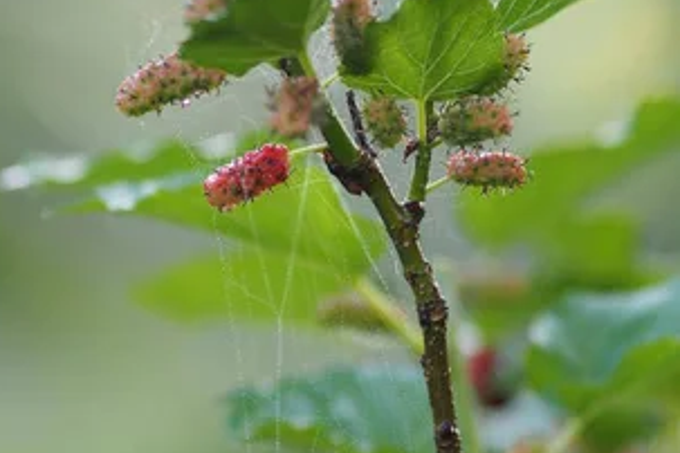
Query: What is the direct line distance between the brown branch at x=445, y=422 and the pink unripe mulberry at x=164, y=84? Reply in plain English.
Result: approx 7.4 cm
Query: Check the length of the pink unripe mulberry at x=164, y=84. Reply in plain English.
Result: Estimated 1.8 cm.
